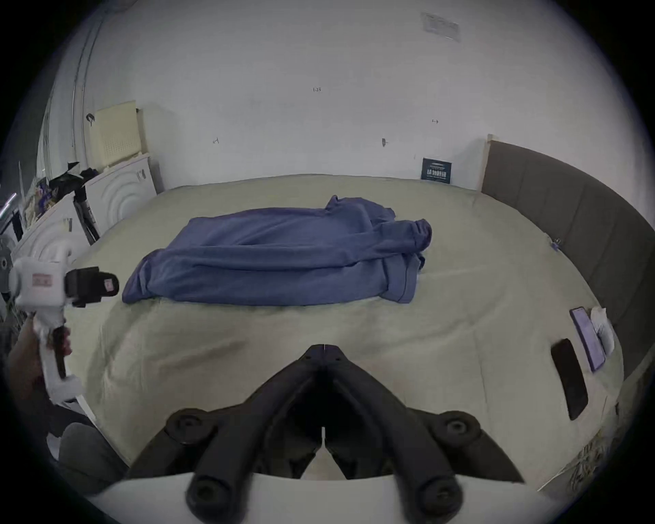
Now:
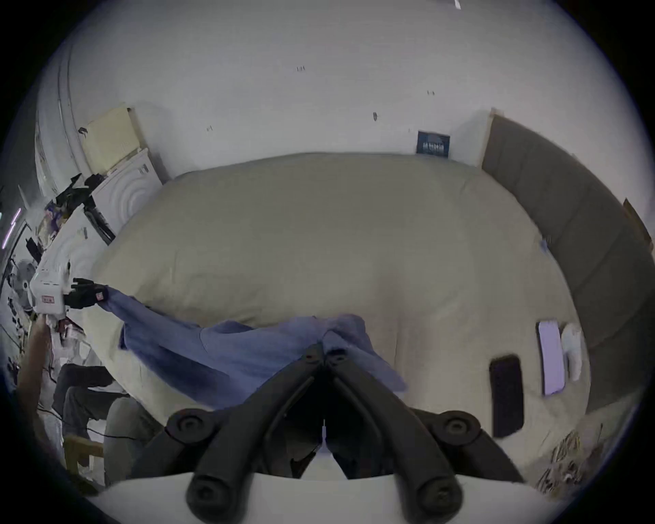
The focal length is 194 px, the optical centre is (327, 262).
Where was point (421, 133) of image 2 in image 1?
[425, 160]
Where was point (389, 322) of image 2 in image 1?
[457, 321]
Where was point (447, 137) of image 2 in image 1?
[449, 164]
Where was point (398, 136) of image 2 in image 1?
[404, 163]
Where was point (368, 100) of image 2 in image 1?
[376, 125]
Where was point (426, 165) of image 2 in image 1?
[433, 186]
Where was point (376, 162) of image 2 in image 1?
[386, 183]
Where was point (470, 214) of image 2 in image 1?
[488, 224]
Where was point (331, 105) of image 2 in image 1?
[341, 128]
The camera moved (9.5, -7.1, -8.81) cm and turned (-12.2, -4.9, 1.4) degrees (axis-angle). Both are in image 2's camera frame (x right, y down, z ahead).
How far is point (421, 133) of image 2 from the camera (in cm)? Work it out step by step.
Match in image 1: (425, 160)
Lens distortion: too large to triangulate
Estimated depth ~ 76.0 cm
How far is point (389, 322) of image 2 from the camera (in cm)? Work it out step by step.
Match in image 1: (457, 321)
Lens distortion: too large to triangulate
Estimated depth ~ 30.4 cm
